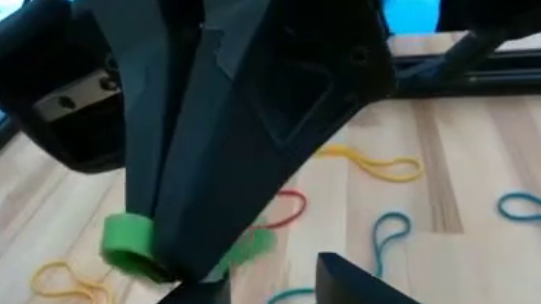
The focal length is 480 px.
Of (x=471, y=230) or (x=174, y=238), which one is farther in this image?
(x=471, y=230)

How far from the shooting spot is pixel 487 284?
0.319 m

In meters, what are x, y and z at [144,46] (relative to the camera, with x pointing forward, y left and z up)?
(0.111, 0.030, 0.025)

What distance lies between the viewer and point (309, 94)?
0.114m

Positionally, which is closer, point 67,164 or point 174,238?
point 174,238

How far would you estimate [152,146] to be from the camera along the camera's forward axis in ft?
0.294

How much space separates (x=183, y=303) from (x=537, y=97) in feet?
1.746

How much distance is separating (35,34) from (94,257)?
10.55 inches

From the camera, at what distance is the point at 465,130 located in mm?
477

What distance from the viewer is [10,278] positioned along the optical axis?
36.1 centimetres

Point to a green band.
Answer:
(146,247)

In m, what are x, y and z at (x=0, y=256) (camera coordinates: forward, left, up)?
(0.384, 0.233, -0.090)

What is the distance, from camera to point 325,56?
0.118 m

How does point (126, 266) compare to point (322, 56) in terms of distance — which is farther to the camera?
point (322, 56)

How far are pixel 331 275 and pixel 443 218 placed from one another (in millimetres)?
310

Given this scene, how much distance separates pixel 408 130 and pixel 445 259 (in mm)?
177

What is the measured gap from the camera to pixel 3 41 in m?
0.145

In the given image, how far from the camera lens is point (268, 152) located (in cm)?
9.7
